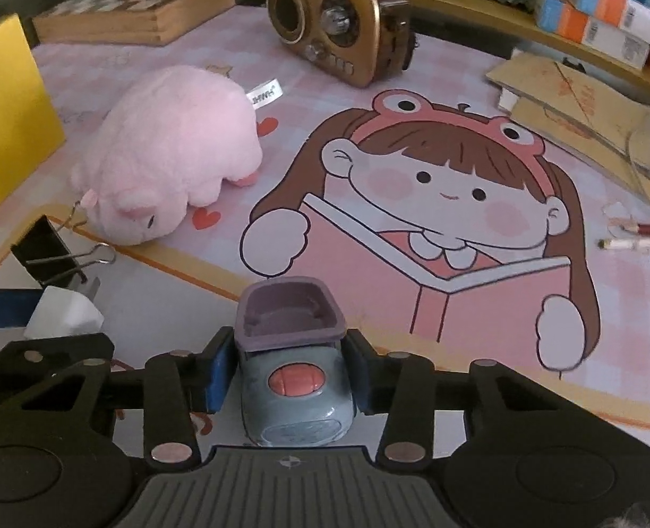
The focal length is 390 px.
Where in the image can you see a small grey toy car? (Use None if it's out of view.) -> (294,362)
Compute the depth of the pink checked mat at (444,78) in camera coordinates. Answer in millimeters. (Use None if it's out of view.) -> 316 millimeters.
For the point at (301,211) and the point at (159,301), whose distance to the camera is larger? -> The point at (301,211).
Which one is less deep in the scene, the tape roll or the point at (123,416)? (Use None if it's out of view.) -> None
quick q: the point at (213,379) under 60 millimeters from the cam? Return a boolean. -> False
